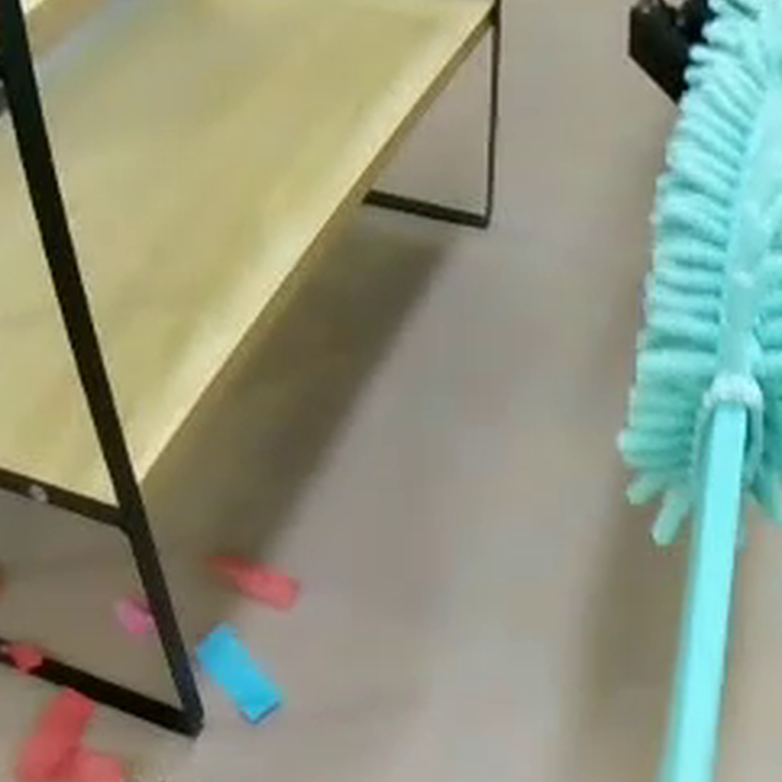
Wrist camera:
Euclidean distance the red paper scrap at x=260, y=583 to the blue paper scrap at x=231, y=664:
4.8 cm
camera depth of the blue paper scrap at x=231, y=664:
53.8 cm
